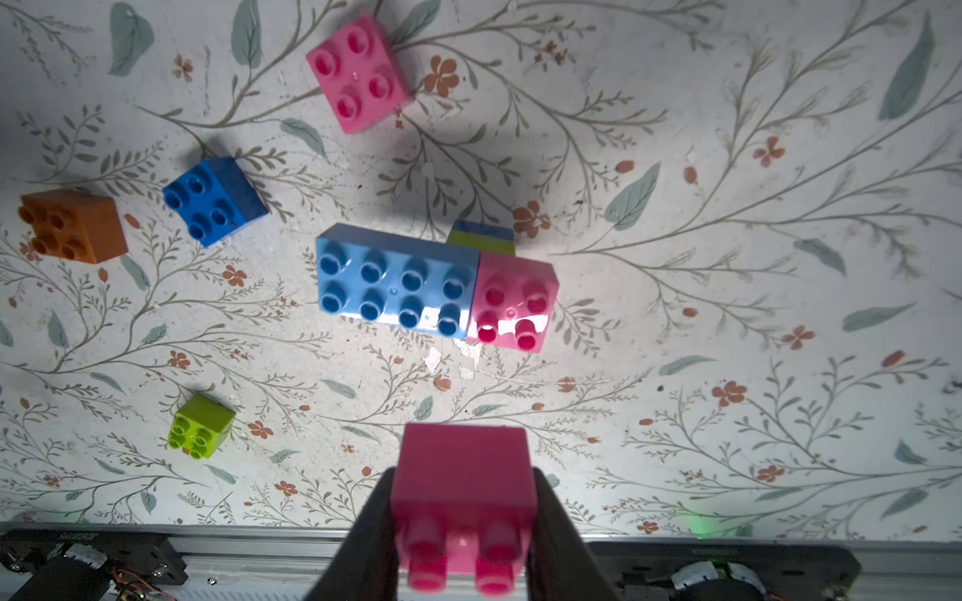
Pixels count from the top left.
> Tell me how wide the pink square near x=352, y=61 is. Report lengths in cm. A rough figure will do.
roughly 3 cm
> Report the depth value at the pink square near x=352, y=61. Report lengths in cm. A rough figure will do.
roughly 14 cm
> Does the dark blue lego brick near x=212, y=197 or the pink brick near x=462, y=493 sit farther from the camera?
the dark blue lego brick
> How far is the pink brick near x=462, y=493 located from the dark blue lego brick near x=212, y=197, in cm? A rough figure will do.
roughly 18 cm
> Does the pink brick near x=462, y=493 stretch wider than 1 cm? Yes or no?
yes
